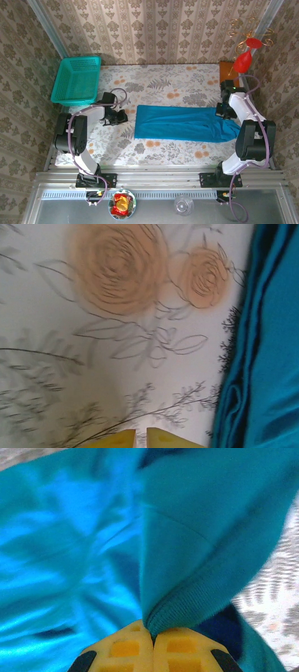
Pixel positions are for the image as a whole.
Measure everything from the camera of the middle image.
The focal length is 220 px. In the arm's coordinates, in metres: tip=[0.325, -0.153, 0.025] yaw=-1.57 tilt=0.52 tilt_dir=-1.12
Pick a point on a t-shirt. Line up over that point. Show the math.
T-shirt: pixel (276, 365)
Spot straight below the gripper: (132, 428)
Offset right in the picture: about 0.092 m
Offset up in the picture: about 0.020 m
Picture right, in the arm's axes = (cos(yaw), sin(yaw)) = (cos(-1.57), sin(-1.57)) = (0.001, -1.000)
Picture up, in the arm's axes = (-sin(yaw), cos(yaw)) = (1.000, 0.001)
Move = offset right * picture right + offset up * picture up = 0.092 * (0.001, -1.000) + 0.020 * (1.000, 0.001) = (0.020, -0.092) m
Target = tip + move = (0.325, -0.153) + (0.020, -0.092) = (0.345, -0.245) m
Length of the move = sqrt(0.020^2 + (-0.092)^2) = 0.094 m
Lined up before moving (within 0.02 m)? 0.094 >= 0.02, so no
